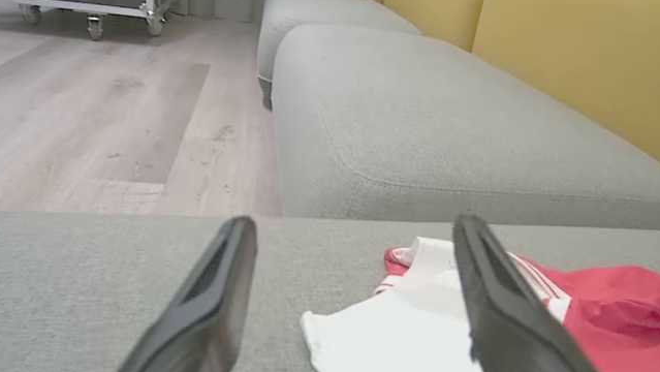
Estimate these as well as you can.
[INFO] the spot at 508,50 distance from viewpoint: 137.3 centimeters
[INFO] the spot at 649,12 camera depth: 87.6 centimeters
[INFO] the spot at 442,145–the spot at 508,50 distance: 87.0 centimeters
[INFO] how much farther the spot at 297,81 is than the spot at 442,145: 38.3 centimeters
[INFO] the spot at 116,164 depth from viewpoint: 124.9 centimeters
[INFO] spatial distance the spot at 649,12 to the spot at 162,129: 123.2 centimeters
